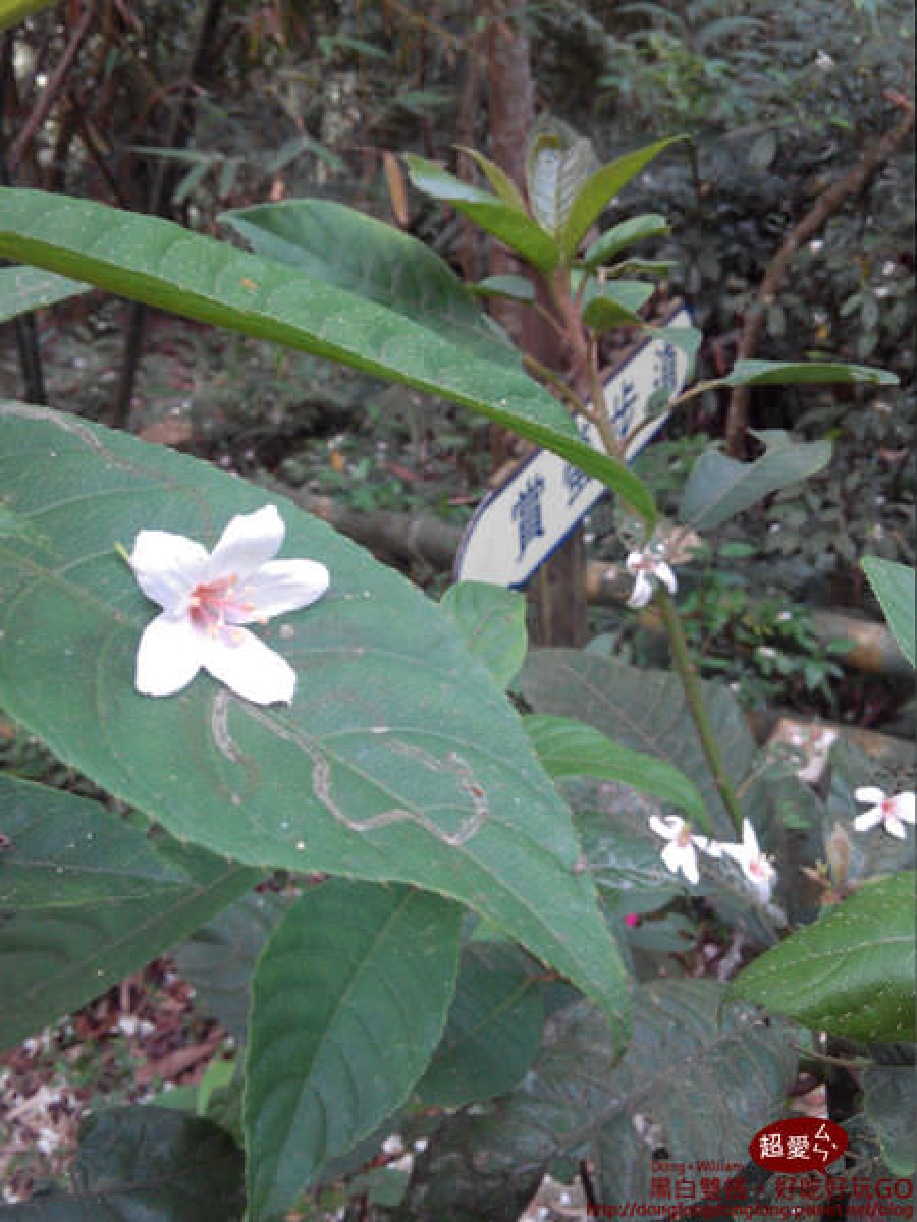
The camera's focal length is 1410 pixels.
the flower petal at (x=282, y=589) range from camera: 305 mm.
depth at the white flower with pink center at (x=221, y=607): 298 mm.
the white flower with pink center at (x=221, y=607) distance from the flower petal at (x=282, y=589): 14 mm.
the spot at (x=335, y=943) range from camera: 359 mm.
lens-to-spot at (x=47, y=656) distance: 274 mm.
the spot at (x=516, y=974) distance from viewpoint: 446 mm.
real distance the spot at (x=47, y=656) to the spot at (x=272, y=693): 44 mm.
the spot at (x=272, y=693) range from camera: 287 mm.
